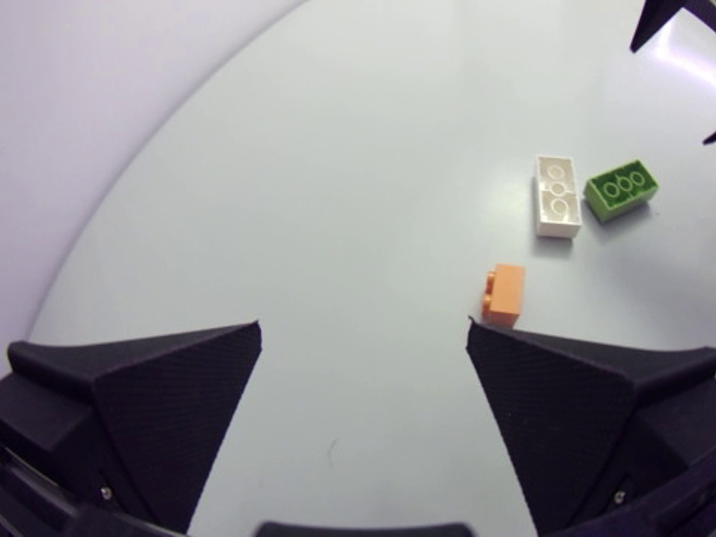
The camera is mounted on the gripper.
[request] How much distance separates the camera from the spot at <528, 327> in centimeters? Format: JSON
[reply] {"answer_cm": 20.3}
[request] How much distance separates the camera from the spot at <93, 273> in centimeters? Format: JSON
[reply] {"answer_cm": 37.2}
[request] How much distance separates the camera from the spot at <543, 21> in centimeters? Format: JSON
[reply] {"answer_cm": 33.3}
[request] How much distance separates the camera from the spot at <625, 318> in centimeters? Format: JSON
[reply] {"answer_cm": 18.0}
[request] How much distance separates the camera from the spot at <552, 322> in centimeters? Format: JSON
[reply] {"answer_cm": 19.8}
